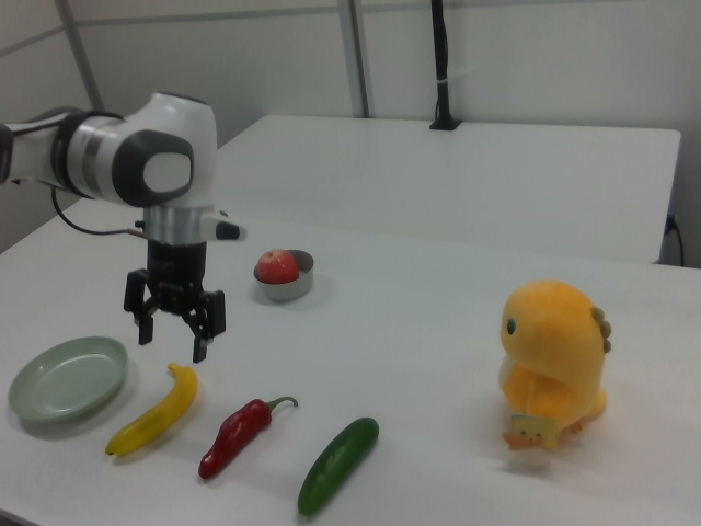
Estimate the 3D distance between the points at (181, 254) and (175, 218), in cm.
5.0
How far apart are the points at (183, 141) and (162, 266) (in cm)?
16.8
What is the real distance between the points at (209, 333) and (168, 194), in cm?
20.2
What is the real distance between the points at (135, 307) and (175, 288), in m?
0.085
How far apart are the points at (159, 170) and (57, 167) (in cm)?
12.2
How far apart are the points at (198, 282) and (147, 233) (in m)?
0.092
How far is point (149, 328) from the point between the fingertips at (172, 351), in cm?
4.9
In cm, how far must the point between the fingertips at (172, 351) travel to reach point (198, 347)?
5.5
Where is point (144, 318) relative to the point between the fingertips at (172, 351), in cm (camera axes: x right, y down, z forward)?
-3.9, -4.6, -0.1
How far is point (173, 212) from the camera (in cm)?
82.5
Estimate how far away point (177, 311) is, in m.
0.885
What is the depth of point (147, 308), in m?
0.906
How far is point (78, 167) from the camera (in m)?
0.744
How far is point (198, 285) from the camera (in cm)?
88.4
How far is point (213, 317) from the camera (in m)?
0.871
